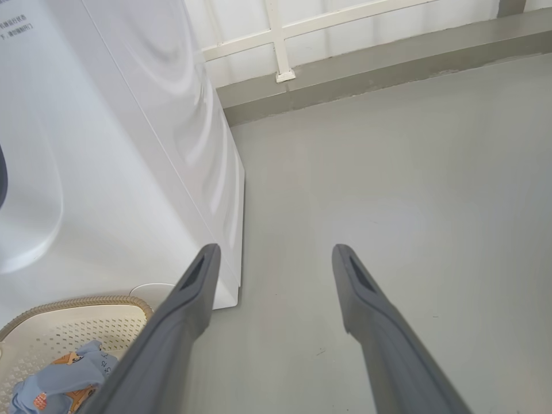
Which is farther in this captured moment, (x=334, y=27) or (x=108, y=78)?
(x=334, y=27)

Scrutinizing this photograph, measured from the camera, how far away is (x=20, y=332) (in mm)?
411

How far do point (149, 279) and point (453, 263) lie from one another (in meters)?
0.47

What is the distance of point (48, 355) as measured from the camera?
44.0cm

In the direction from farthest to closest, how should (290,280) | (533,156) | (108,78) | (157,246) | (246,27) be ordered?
(246,27) > (533,156) > (290,280) > (157,246) > (108,78)

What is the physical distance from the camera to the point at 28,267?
37.1 centimetres

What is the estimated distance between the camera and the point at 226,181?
0.56 m

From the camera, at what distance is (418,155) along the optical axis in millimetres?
676

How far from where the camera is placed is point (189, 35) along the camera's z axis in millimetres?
483

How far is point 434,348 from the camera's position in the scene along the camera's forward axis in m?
0.38

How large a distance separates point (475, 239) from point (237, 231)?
1.379 ft

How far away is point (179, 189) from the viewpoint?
339mm

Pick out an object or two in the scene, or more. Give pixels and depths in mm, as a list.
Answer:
- white railing [278,36]: 932 mm

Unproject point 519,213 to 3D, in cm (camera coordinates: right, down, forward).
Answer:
(42.3, 1.2, 49.6)

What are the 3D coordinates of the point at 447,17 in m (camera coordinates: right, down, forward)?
(0.634, -0.700, 1.038)

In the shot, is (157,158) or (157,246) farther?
(157,246)

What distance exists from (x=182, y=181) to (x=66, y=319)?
12.23 inches

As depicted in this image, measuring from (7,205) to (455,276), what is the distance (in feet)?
2.04
